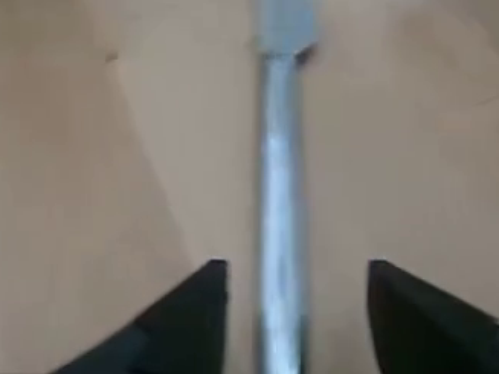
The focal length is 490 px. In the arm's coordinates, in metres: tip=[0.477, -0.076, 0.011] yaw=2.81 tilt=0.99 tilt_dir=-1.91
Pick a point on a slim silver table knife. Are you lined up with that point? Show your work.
Slim silver table knife: at (287, 17)
Spot straight below the gripper: (294, 306)
Gap right in the image ≈ 0.002 m
Gap up in the image ≈ 0.117 m
Image right, in the arm's axes = (cos(yaw), sin(yaw)) = (cos(2.81), sin(2.81)) = (-0.946, 0.326)
Image up, in the arm's axes = (-sin(yaw), cos(yaw)) = (-0.326, -0.946)
Move = gap right × image right + gap up × image up = 0.002 × (-0.946, 0.326) + 0.117 × (-0.326, -0.946) = (-0.040, -0.110) m
Target = tip + move = (0.477, -0.076) + (-0.040, -0.110) = (0.437, -0.186) m
Length of the move = √((-0.040)² + (-0.110)²) = 0.117 m
Lined up (within 0.02 m)? 0.117 ≥ 0.02, so no
